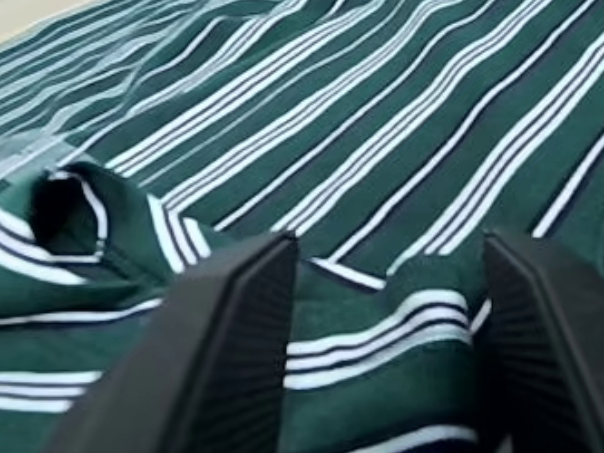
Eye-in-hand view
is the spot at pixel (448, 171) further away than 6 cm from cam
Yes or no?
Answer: Yes.
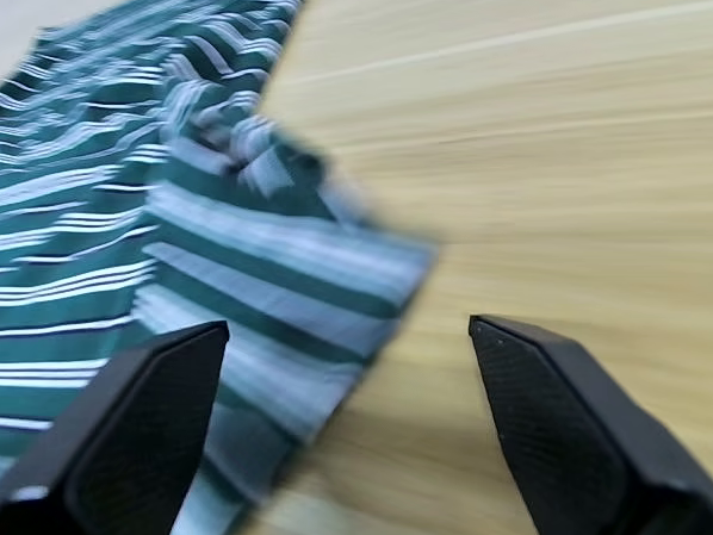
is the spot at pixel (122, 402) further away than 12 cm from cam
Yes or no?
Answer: No.
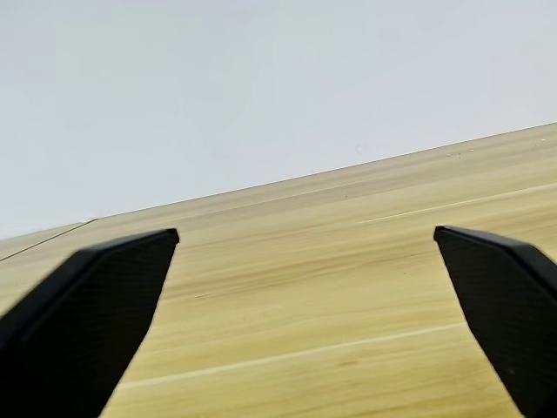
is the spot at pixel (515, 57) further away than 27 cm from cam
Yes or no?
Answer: Yes.
